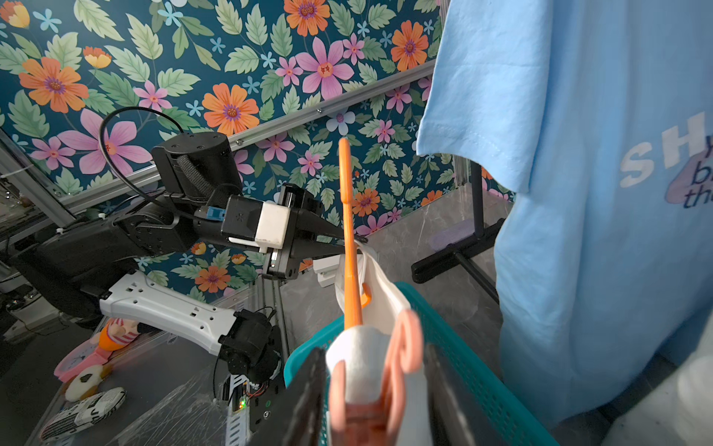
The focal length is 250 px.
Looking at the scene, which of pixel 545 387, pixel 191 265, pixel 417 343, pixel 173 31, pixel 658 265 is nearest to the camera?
pixel 417 343

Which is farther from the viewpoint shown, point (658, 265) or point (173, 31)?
point (173, 31)

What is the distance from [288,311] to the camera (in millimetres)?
675

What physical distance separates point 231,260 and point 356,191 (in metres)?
0.433

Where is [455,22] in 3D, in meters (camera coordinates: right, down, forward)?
(0.057, -0.120, 0.165)

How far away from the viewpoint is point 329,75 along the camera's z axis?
64.7cm

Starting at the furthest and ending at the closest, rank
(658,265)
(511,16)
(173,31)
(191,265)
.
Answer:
(191,265) → (173,31) → (658,265) → (511,16)

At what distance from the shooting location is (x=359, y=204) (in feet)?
2.752

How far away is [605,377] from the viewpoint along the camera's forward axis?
32.1 centimetres

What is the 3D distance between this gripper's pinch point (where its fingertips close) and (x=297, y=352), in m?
0.407

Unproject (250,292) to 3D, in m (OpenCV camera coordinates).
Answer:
(-0.370, 0.219, 0.781)

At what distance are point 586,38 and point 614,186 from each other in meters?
0.115

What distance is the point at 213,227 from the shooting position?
29.0 centimetres

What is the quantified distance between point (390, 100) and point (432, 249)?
1.400 feet

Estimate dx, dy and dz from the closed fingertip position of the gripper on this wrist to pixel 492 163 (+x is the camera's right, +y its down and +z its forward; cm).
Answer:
(9.8, -9.1, 10.4)

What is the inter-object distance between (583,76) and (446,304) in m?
0.475

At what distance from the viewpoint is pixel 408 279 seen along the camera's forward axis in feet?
2.117

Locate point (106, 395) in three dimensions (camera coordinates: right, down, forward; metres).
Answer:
(-0.598, 0.378, 0.571)

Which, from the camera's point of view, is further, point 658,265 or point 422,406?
point 658,265

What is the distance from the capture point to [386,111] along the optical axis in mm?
753

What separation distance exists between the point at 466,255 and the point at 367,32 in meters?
0.591

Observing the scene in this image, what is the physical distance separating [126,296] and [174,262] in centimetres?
36.3

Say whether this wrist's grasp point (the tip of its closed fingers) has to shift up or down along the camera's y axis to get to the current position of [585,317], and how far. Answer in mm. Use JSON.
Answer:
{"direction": "down", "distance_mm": 54}

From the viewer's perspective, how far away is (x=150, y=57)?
1.661ft

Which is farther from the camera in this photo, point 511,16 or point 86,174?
point 86,174

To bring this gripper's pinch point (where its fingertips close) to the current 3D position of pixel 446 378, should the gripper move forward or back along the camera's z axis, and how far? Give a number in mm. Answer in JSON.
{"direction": "back", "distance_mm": 21}

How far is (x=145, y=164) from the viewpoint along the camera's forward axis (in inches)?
22.42
